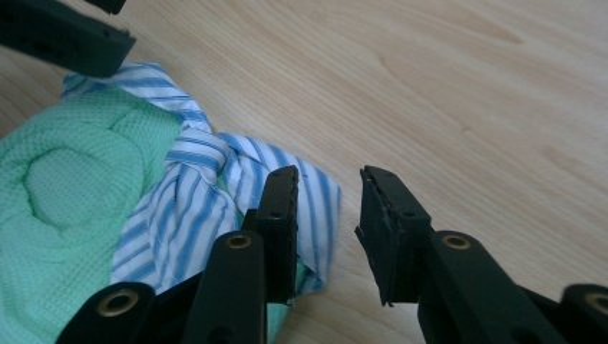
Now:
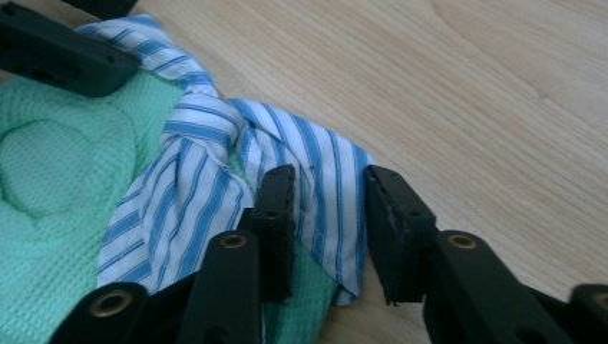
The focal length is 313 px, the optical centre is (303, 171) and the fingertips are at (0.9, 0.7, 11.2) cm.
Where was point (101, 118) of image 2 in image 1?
[113, 146]
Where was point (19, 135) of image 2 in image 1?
[44, 162]
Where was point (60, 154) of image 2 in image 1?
[81, 178]
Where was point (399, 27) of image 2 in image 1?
[352, 75]
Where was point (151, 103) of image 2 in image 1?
[156, 136]
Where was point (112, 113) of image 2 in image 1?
[124, 143]
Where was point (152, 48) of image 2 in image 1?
[157, 85]
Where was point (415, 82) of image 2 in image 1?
[364, 119]
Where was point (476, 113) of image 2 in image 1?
[413, 143]
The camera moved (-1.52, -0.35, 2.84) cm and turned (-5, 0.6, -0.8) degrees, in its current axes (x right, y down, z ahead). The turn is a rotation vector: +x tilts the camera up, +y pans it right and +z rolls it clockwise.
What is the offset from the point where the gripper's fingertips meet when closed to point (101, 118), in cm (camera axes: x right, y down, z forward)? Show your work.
In image 1: (113, 146)
Lens distortion: small
Corrected for the turn = (113, 146) rotated by (5, -0.6, 0.8) degrees = (107, 115)
Parallax in x = 107 - 101 = 6 px, too small to triangulate
Depth by eye ≈ 12.0 cm
Right of the camera = (x - centre x) × depth / focal length = (101 - 303) × 12.0 / 313 = -7.7 cm
Down from the camera = (y - centre y) × depth / focal length = (118 - 171) × 12.0 / 313 = -2.0 cm
Offset = (right, down, depth) - fingertips = (-7.7, -2.0, 12.0) - (0.9, 0.7, 11.2) = (-8.6, -2.7, 0.8) cm
Between the fingers? no
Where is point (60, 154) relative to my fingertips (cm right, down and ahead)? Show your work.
In image 1: (81, 178)
Lens distortion: small, but there's too little parallax to triangulate reliably
Depth by eye ≈ 11.8 cm
Right of the camera ≈ -9.3 cm
Down from the camera ≈ -0.7 cm
Offset = (right, down, depth) - fingertips = (-9.3, -0.7, 11.8) - (0.9, 0.7, 11.2) = (-10.2, -1.4, 0.6) cm
Between the fingers? no
